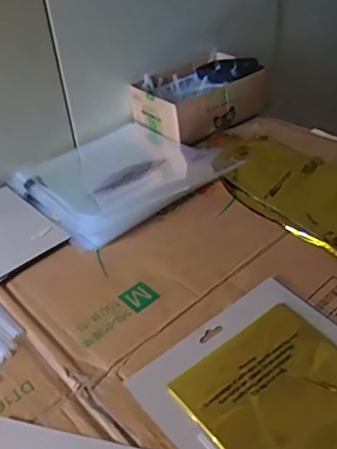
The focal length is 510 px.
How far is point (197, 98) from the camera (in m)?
0.779
